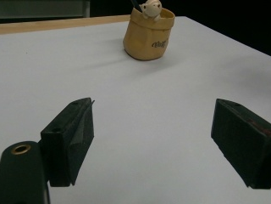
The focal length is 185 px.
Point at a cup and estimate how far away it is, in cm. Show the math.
Pixel: (148, 31)
Opposite edges: (128, 25), (169, 34)
Apparent span = √((169 − 128)² + (34 − 25)²) = 42 px
Real span ≈ 7.5 cm
Depth = focal length × real span / apparent span = 185 × 7.5 / 42 = 33.0 cm
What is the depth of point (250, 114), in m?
0.081
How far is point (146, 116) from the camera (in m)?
0.234
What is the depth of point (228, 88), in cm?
32.6
